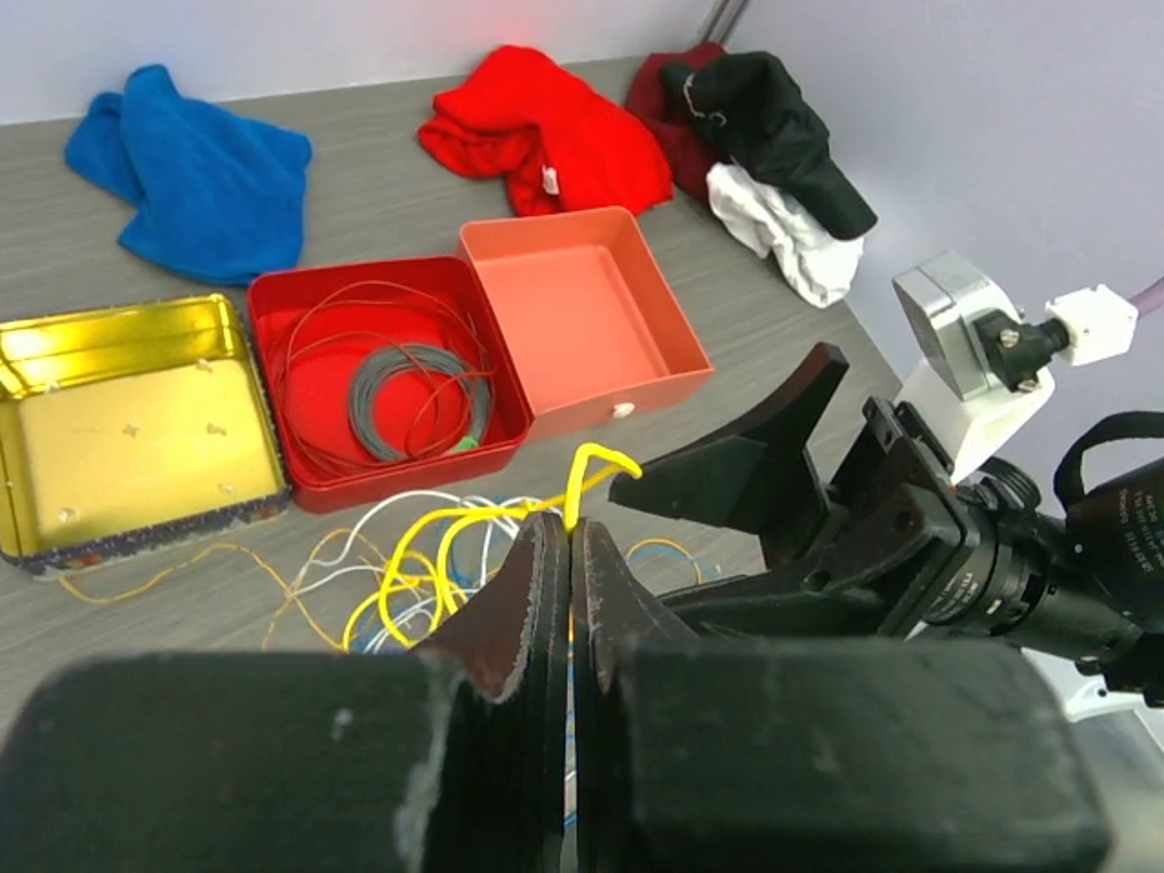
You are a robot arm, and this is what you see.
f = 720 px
A crop window starts centred on the image; to bring it closer to the grey coil, should it slide right or left? Answer in JSON.
Answer: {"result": "left"}
Which side edge, left or right, would the red square plastic bin @ column 341, row 335 leave the frame through if it took the longest horizontal path out? Answer in JSON.
Answer: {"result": "right"}
